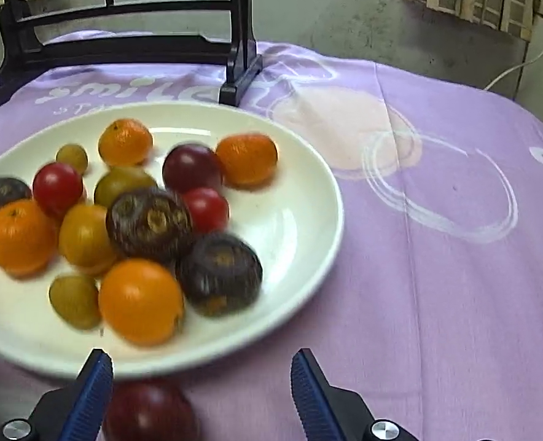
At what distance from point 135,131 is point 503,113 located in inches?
18.25

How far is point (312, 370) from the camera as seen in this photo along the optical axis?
0.338 feet

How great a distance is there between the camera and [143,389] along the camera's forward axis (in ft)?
0.409

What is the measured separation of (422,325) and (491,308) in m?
0.056

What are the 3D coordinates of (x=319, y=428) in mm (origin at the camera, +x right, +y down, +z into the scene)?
(14, 52, 86)

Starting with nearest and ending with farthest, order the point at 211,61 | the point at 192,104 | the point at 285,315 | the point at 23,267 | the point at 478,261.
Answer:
the point at 285,315 < the point at 23,267 < the point at 478,261 < the point at 192,104 < the point at 211,61

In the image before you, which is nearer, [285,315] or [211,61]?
[285,315]

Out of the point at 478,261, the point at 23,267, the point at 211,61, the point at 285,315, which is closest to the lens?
the point at 285,315

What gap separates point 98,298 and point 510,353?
23.0 centimetres

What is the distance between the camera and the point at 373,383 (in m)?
0.171

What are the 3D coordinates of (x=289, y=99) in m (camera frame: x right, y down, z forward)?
(0.023, -0.131, 0.399)

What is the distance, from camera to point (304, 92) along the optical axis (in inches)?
16.09

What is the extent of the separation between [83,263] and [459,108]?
0.446 m

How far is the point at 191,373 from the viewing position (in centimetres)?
16.6

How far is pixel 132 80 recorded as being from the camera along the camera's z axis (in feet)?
1.433

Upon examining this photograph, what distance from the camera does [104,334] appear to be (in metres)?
0.167

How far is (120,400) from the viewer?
121mm

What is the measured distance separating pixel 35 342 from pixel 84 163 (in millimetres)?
158

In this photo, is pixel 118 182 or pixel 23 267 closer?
pixel 23 267

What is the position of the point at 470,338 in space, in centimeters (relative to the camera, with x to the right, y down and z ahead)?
(11.8, 6.3, 19.1)

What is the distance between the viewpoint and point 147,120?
1.008 ft

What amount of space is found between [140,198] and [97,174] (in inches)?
4.78
